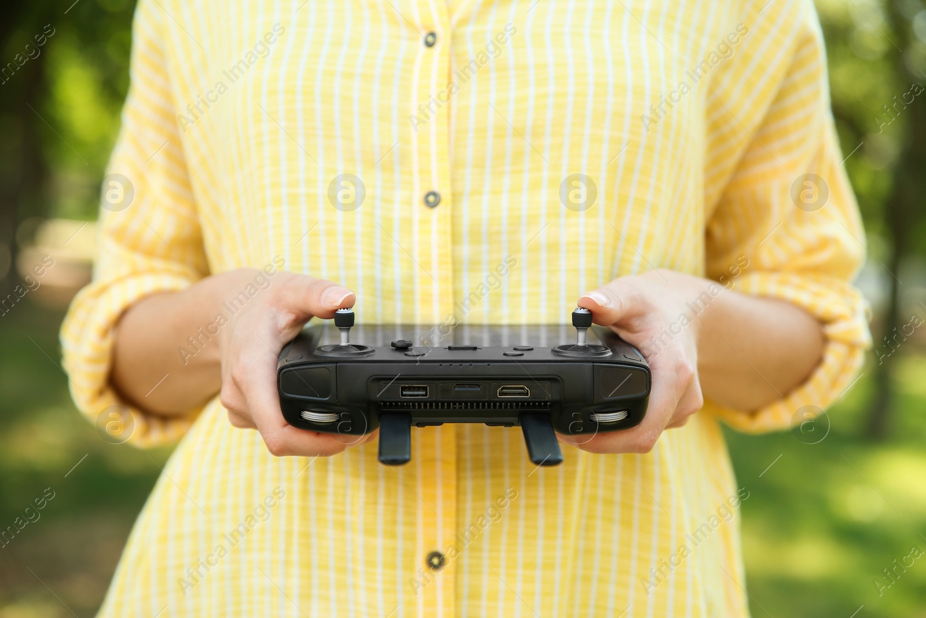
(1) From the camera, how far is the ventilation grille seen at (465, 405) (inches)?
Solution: 18.6
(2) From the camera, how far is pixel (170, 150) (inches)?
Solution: 25.9
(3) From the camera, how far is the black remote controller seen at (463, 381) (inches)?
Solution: 18.5
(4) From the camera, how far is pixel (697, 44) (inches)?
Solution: 23.3
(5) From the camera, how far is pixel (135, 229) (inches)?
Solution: 25.7
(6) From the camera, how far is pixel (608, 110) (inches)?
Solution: 22.3
